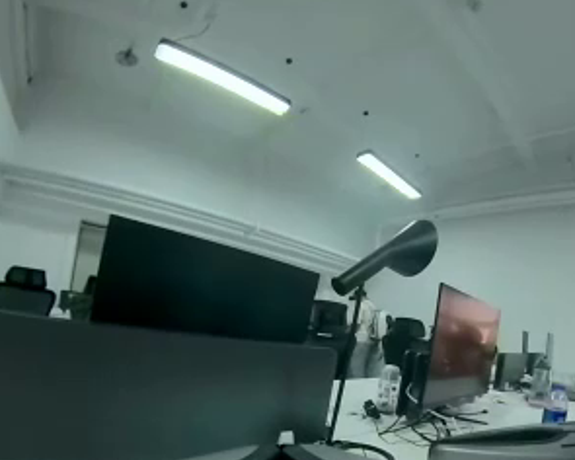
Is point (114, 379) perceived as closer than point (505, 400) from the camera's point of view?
Yes

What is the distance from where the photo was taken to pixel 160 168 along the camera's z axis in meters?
3.263

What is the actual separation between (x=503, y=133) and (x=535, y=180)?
0.929 m

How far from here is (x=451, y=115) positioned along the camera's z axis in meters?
3.140

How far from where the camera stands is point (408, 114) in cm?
325.9

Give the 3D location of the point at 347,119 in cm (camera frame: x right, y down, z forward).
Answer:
(71.0, -132.4, 350.2)

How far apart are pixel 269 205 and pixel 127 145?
189.2cm

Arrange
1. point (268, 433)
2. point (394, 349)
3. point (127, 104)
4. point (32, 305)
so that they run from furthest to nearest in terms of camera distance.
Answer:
1. point (127, 104)
2. point (394, 349)
3. point (32, 305)
4. point (268, 433)

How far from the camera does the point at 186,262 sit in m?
0.641

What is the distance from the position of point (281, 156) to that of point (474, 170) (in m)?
2.757

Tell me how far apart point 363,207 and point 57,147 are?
14.371ft

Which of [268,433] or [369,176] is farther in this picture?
[369,176]

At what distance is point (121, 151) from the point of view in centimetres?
305.1

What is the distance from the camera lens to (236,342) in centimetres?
51.8

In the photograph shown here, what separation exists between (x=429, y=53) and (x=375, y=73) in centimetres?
55.3

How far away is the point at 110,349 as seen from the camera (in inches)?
15.29

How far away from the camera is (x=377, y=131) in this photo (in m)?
3.613

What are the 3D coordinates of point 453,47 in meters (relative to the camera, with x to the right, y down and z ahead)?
(1.455, -1.694, 2.360)

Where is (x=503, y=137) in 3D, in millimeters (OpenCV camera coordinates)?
(2594, -1233, 3183)

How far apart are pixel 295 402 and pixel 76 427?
0.437 m

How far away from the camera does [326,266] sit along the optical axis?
4.335 meters

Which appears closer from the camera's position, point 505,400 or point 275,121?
point 505,400

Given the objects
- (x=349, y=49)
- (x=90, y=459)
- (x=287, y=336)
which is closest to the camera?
(x=90, y=459)
